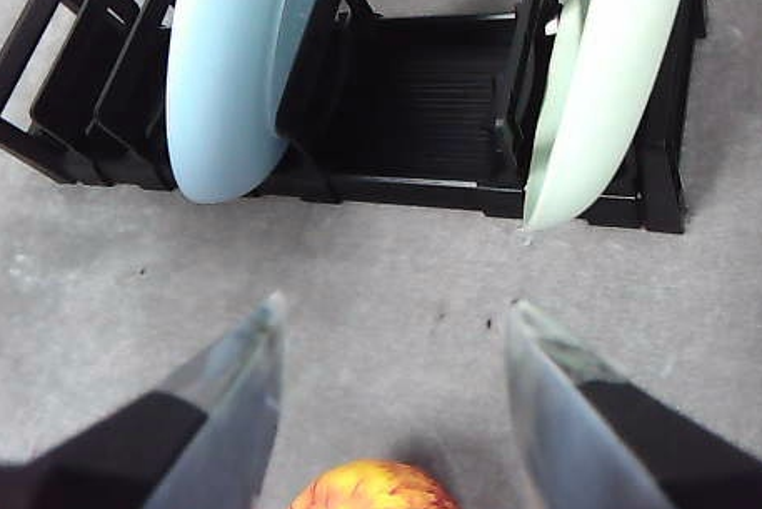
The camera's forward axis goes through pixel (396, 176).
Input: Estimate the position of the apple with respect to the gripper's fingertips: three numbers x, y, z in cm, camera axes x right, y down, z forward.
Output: (-1.5, 8.9, 13.7)
